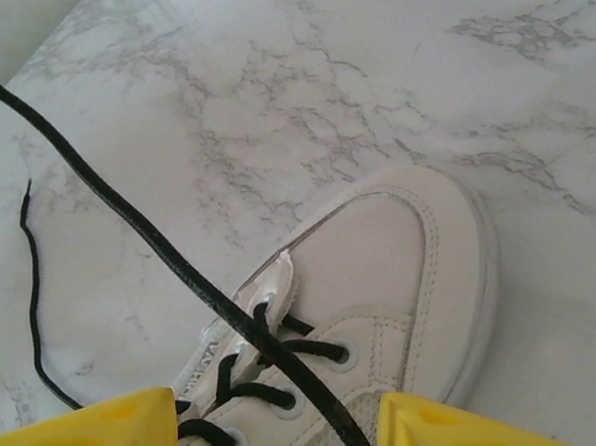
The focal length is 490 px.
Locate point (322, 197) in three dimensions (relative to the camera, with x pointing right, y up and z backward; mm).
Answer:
(12, 13, -245)

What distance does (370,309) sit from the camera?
0.14 meters

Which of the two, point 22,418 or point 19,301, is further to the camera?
point 19,301

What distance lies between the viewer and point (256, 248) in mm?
247

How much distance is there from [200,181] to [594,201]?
20.6cm

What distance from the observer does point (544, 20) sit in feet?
0.78

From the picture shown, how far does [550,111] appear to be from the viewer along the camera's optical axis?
0.21 metres

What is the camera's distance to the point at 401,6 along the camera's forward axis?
29.7 cm

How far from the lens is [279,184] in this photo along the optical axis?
0.26 m

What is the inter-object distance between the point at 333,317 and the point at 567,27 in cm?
18.6

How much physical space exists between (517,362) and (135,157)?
0.28 meters

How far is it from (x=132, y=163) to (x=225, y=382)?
250 mm

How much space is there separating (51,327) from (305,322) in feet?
0.70

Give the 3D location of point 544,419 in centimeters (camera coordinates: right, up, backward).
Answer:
(7.7, -6.1, -15.3)

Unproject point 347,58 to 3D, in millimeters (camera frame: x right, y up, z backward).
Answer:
(29, 99, -295)

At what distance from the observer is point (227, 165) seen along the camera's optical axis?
294 mm

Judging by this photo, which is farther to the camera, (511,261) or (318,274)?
(511,261)

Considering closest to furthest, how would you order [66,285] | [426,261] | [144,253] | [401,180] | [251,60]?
[426,261]
[401,180]
[144,253]
[66,285]
[251,60]

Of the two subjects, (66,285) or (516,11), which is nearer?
(516,11)

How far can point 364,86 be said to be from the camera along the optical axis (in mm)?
274

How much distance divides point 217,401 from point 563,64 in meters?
0.20

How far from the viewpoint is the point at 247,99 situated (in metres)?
0.32

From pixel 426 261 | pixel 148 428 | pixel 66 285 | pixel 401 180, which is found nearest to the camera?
pixel 148 428
